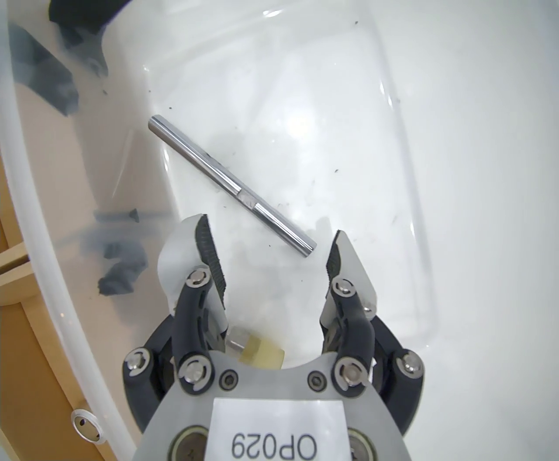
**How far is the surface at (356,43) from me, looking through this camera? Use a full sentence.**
The distance between the camera and the surface at (356,43) comes out to 136 mm.

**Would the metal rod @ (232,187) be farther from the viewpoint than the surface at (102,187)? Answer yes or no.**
Yes.

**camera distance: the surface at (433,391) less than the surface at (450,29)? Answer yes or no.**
No.

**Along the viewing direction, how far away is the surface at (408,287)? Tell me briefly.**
The surface at (408,287) is at a depth of 153 mm.

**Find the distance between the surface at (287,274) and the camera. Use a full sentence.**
Relative to the camera, the surface at (287,274) sits at a depth of 162 mm.

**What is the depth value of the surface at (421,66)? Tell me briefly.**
The surface at (421,66) sits 133 mm from the camera.

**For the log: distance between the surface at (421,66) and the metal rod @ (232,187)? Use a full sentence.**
The segment joining the surface at (421,66) and the metal rod @ (232,187) has a length of 157 mm.

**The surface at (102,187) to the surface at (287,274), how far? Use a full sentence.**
The estimated distance from the surface at (287,274) to the surface at (102,187) is 130 mm.

